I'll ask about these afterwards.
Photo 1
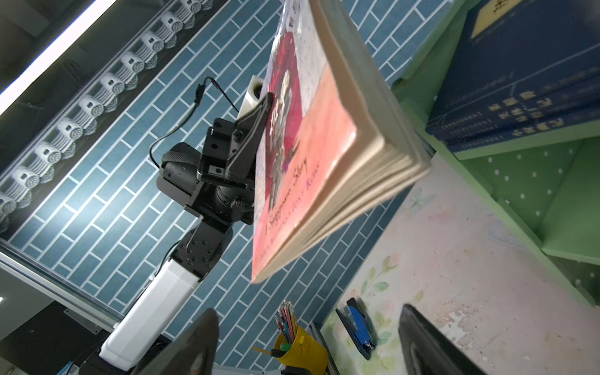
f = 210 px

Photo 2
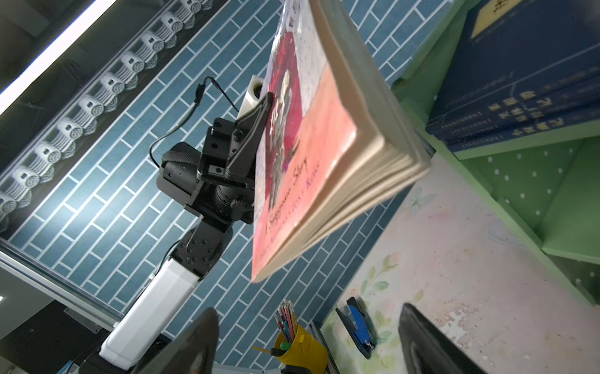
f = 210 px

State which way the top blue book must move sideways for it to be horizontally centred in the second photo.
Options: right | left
left
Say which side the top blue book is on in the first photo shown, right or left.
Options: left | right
right
